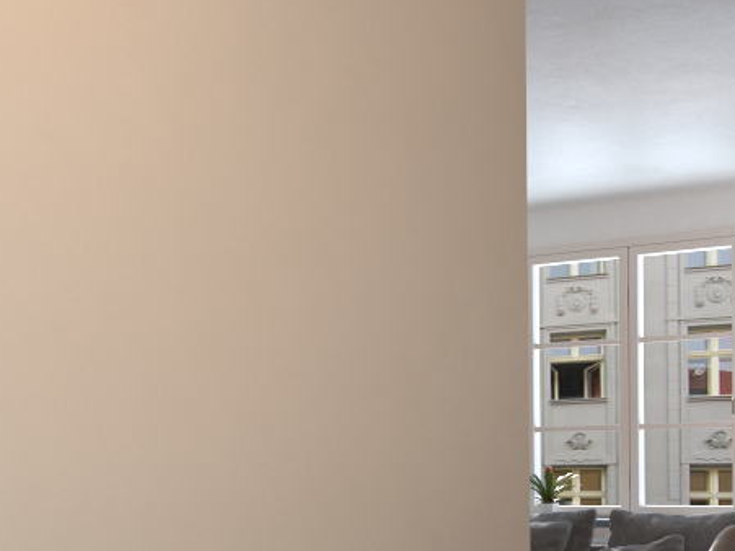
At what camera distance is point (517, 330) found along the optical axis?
2.77 m

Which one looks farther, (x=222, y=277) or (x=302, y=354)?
(x=302, y=354)

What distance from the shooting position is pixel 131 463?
1766 mm

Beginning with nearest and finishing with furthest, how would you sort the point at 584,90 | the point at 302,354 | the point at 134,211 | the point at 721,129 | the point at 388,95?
the point at 134,211
the point at 302,354
the point at 388,95
the point at 584,90
the point at 721,129

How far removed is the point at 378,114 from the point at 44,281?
0.85 metres

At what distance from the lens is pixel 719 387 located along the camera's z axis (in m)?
63.1

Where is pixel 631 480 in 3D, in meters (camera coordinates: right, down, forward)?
(1.62, 1.26, 8.94)

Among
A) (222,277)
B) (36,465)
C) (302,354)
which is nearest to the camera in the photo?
(36,465)

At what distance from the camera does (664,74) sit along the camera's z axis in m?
6.39

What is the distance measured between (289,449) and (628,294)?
23.7 ft

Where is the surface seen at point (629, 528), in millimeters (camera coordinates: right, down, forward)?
(1496, 1440, 8234)

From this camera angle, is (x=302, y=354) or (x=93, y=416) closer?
(x=93, y=416)

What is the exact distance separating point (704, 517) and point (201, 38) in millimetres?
6692

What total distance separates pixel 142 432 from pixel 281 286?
0.38m

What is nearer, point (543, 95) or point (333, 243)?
point (333, 243)

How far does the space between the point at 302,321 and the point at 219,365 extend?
0.22 metres

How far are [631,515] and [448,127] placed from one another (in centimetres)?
611

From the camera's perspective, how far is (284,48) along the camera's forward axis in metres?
2.15

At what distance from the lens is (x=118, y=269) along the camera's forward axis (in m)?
1.78

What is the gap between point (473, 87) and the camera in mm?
2677

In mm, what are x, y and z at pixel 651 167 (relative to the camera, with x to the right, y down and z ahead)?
(1561, -579, 8344)

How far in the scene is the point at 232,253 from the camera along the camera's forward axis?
199cm

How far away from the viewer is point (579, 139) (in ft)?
24.9
